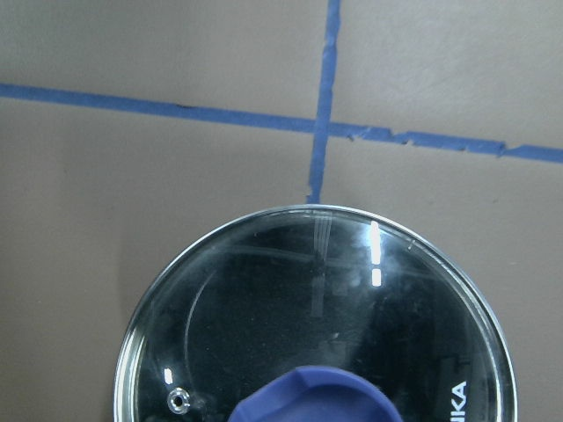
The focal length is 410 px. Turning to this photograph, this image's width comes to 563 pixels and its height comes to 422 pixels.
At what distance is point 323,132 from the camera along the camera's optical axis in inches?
11.32

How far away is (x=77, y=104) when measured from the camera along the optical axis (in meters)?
0.290

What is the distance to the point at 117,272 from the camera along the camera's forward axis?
28.3cm

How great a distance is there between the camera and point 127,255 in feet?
0.932

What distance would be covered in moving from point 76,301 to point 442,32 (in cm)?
31.9

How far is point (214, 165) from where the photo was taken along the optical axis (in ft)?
0.942

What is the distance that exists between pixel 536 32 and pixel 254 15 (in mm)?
201

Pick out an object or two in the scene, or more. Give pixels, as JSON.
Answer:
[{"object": "lid", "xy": [316, 324]}]

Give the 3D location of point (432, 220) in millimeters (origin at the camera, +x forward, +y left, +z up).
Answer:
(283, -104, -5)

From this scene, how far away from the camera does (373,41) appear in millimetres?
290

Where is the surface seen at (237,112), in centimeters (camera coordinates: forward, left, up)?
(28.9, 3.1, 7.1)

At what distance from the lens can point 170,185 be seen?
0.940ft

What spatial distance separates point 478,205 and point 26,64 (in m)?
0.335

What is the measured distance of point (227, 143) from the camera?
288mm

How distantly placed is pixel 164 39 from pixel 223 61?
0.149 feet
